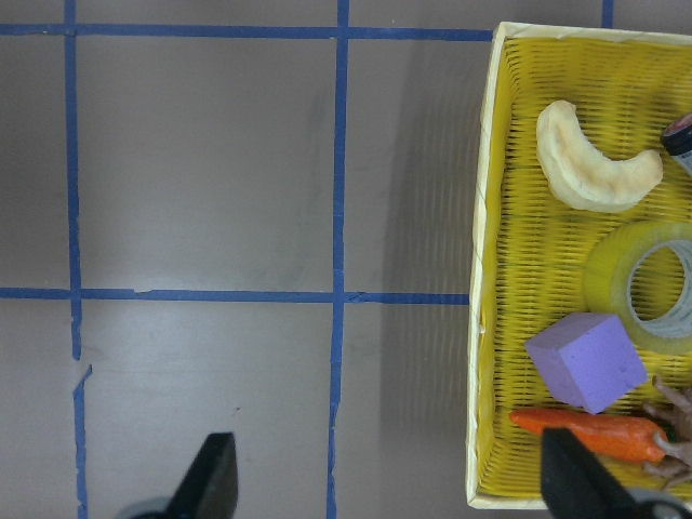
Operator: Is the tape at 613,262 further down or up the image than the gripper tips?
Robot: Up
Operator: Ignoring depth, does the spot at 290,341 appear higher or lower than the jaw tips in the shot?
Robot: Higher
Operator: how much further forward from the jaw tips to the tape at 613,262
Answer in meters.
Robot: About 0.259 metres
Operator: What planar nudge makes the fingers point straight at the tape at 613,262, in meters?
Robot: 0.204 metres to the right, then 0.031 metres up
